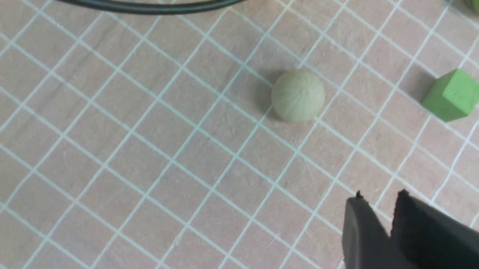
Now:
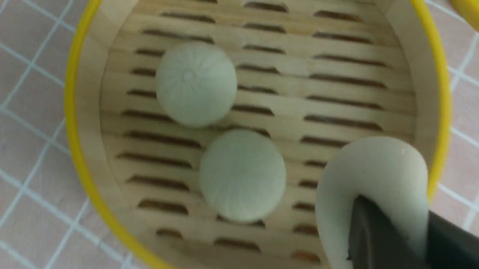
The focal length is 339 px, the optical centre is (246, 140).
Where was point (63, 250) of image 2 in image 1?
out of view
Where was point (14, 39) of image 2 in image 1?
out of view
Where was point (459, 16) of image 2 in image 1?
out of view
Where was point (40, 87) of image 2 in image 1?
out of view
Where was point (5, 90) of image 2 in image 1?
out of view
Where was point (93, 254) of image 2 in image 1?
out of view
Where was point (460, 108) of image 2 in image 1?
out of view
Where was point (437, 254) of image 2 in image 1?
on the gripper
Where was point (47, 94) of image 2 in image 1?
out of view
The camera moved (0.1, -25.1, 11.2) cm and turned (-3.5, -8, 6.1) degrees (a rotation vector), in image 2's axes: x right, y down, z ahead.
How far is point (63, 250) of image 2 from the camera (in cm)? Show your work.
In image 1: out of view, so can't triangulate
Depth ≈ 24.4 cm
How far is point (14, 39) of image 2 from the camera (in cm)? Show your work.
In image 1: out of view, so can't triangulate
Depth ≈ 26.6 cm
